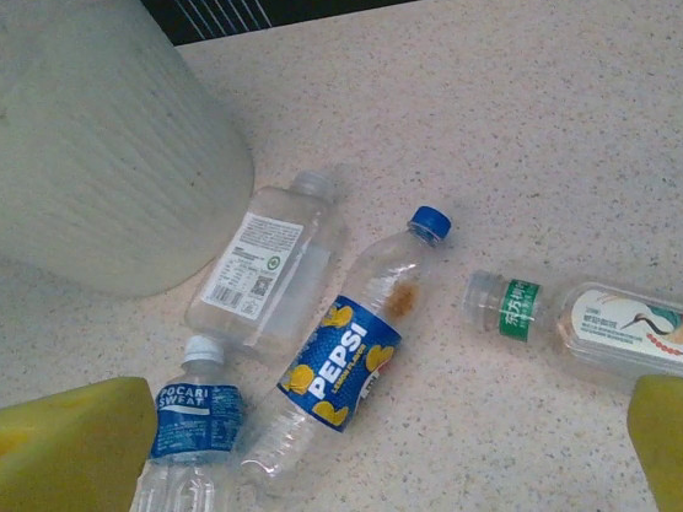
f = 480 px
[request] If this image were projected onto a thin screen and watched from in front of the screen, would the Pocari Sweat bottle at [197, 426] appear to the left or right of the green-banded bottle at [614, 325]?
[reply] left
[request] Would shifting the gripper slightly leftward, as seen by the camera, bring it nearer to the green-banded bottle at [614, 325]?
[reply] no
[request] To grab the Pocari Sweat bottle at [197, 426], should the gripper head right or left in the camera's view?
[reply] left
